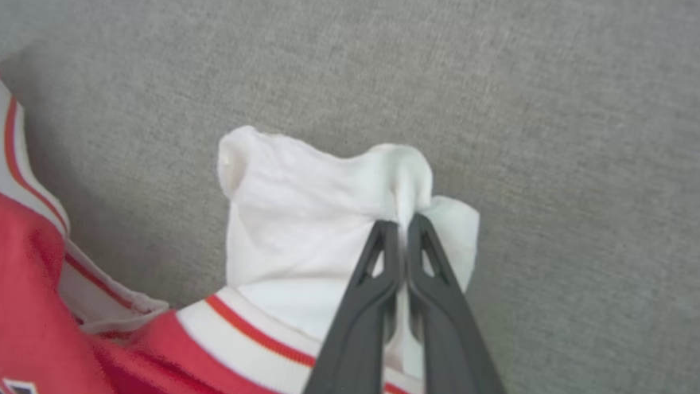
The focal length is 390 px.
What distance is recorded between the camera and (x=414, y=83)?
14.8 cm

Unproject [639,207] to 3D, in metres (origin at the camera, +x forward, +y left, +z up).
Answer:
(0.120, -0.099, -0.003)

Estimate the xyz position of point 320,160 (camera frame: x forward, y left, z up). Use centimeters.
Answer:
(13.2, 1.0, 1.2)

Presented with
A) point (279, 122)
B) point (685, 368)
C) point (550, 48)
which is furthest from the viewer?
point (279, 122)

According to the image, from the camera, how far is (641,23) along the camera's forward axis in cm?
13.0

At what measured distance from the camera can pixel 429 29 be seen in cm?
15.1

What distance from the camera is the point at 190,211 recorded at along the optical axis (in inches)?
6.58

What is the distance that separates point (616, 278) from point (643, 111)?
0.06 m

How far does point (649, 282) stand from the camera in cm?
11.6

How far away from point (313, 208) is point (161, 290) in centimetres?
8.2

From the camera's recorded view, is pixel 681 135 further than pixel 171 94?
No

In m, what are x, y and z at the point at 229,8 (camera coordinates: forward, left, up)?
(0.177, 0.052, 0.083)

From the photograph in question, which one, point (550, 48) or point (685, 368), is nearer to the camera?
point (685, 368)

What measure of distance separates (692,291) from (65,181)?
0.836 ft

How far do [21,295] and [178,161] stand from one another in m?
0.07

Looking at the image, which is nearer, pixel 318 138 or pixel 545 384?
pixel 545 384

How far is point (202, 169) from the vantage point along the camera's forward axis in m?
0.17

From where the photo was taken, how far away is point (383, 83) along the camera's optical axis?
0.498 ft

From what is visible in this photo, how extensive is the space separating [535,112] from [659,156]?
4.5 centimetres

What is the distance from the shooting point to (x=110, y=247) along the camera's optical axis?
0.18 meters

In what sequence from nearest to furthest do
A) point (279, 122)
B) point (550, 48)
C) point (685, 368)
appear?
point (685, 368) < point (550, 48) < point (279, 122)

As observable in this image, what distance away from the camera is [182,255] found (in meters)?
0.17

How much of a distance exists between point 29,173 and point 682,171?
0.806 feet
